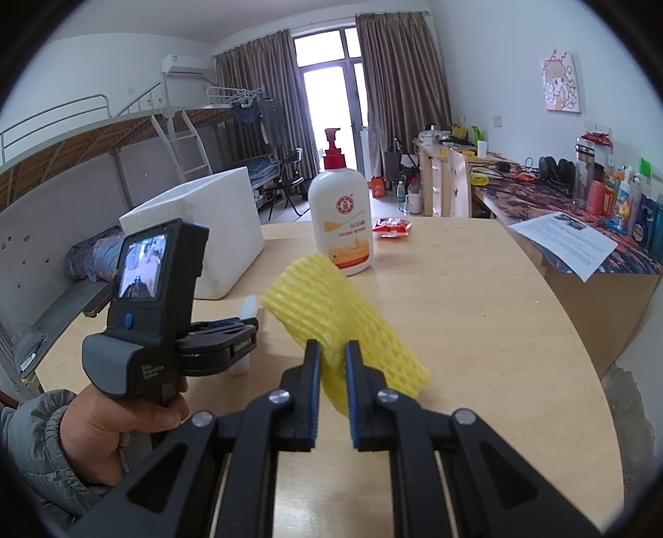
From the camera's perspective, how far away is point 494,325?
23.3cm

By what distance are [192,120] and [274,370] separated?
10.336 ft

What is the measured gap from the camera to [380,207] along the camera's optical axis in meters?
2.758

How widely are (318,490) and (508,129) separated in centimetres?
199.4

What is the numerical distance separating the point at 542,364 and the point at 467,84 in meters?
2.813

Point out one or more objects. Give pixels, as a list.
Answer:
- yellow foam net sleeve (331, 311)

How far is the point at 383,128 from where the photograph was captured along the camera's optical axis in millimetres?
2900

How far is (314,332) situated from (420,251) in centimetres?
30.5

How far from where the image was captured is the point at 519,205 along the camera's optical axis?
0.525 meters

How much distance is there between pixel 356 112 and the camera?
9.937 feet

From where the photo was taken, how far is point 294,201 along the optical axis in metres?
3.345

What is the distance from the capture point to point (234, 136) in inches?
132.65

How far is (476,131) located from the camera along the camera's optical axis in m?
1.710

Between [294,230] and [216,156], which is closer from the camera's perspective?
[294,230]

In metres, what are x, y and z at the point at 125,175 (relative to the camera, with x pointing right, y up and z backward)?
(-2.233, 1.157, -1.876)

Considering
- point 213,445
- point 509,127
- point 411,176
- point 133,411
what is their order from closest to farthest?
point 213,445 → point 133,411 → point 509,127 → point 411,176

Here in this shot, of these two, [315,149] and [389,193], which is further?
[315,149]

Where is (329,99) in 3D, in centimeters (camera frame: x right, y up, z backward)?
(-3.4, 264.2, -299.3)
